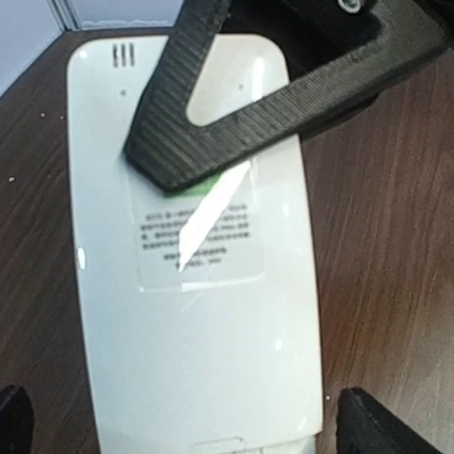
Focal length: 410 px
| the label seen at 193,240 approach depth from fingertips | 0.6 inches. |
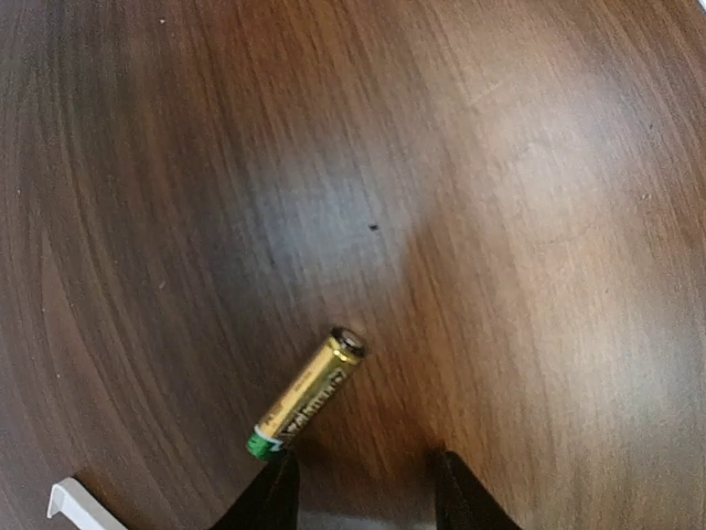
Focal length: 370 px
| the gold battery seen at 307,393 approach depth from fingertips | 0.4 inches. |
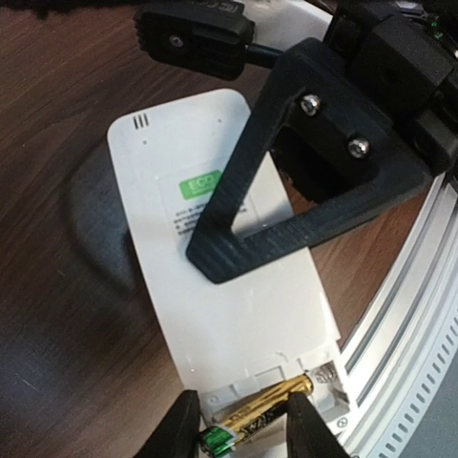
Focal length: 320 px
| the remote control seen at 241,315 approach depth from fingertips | 0.7 inches. |
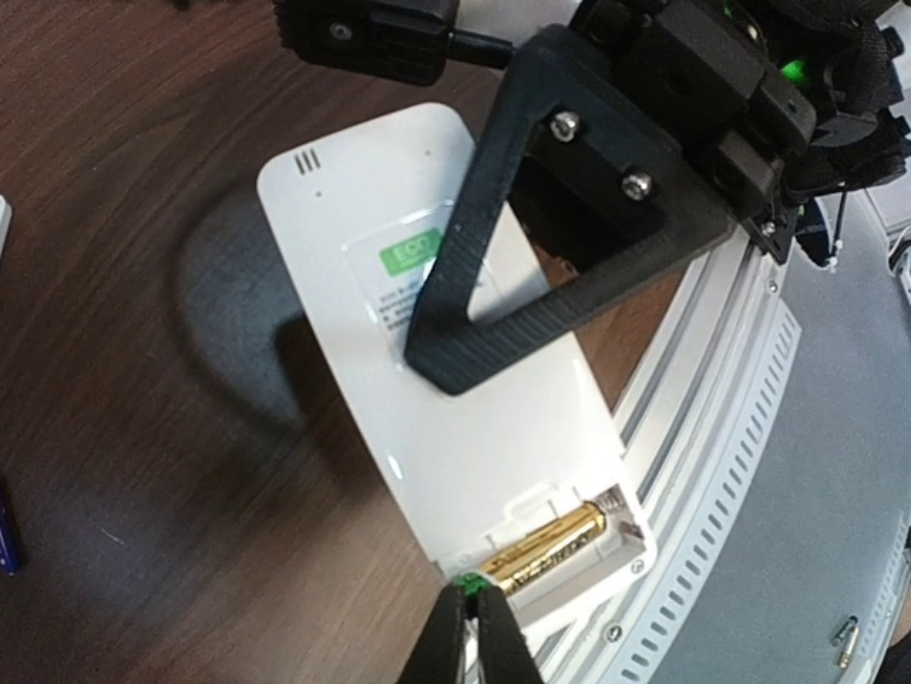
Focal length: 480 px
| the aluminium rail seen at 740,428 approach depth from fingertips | 7.1 inches. |
